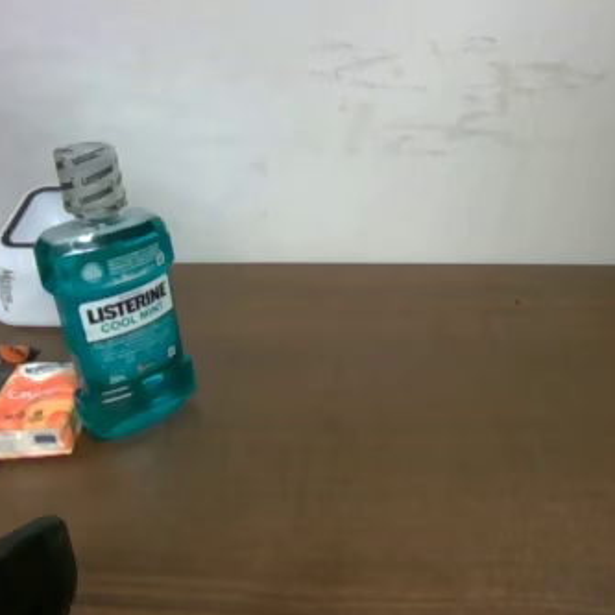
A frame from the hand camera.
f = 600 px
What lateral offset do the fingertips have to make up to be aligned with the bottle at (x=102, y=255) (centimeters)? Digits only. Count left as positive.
14.5
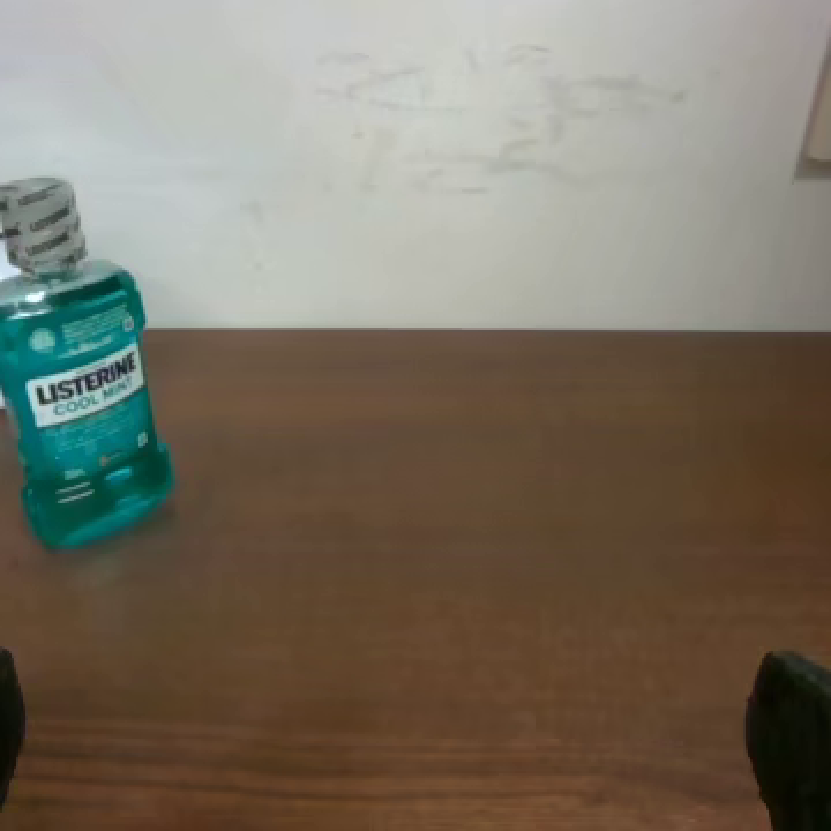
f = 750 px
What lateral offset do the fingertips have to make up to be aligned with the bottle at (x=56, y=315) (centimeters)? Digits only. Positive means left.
14.5
